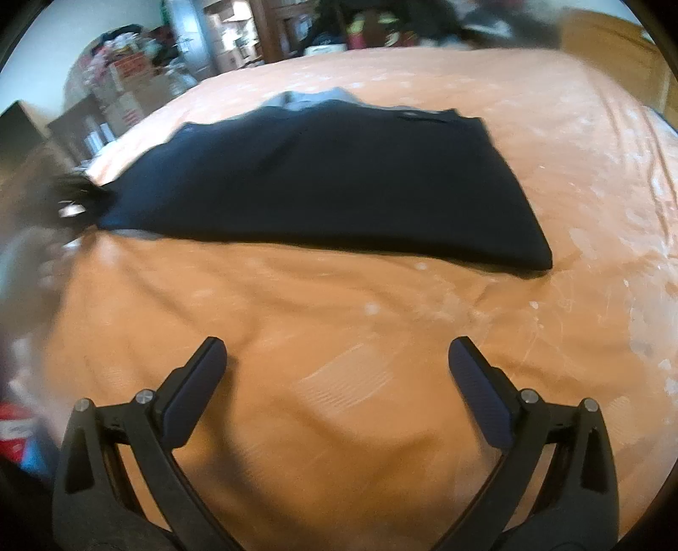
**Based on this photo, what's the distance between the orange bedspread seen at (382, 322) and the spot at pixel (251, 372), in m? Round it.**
About 0.07 m.

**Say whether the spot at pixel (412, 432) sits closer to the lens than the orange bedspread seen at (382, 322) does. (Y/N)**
Y.

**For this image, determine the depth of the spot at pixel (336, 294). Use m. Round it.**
About 0.14 m.

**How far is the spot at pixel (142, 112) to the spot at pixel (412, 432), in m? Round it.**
About 1.92 m.

